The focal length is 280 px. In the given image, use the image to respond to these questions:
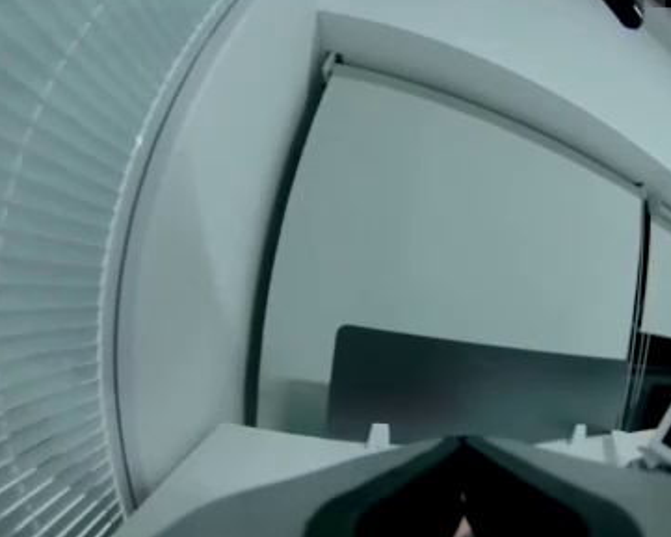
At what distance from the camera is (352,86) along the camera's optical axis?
843 millimetres

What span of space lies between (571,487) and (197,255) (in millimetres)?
583

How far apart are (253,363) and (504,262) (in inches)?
31.59

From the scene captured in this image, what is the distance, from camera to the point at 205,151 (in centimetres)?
49.0

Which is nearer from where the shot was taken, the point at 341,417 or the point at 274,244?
the point at 341,417

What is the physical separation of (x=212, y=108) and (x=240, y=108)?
98 mm

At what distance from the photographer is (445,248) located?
766 mm

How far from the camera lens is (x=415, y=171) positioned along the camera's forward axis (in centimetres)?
79.8

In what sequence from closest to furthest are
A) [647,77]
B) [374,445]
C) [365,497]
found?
[365,497]
[374,445]
[647,77]

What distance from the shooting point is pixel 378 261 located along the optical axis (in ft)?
2.53

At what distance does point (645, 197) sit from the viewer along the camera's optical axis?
29.75 inches

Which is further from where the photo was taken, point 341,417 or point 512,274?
point 512,274

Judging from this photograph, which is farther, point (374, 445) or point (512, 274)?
point (512, 274)

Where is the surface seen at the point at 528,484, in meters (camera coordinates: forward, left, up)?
(0.048, -0.046, -0.058)

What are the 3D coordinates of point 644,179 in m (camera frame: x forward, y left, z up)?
(0.717, -1.276, 0.466)

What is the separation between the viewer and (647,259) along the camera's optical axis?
0.74 m

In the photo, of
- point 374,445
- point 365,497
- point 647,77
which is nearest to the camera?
point 365,497

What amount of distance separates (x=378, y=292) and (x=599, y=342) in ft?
2.81

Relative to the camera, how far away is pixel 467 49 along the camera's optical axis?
68.3cm

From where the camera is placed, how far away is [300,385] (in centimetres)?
74.1

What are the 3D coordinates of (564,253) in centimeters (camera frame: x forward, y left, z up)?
(74.2, -76.1, 7.4)

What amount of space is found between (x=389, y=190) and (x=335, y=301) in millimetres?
347

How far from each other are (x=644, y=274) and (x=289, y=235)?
1.44 metres
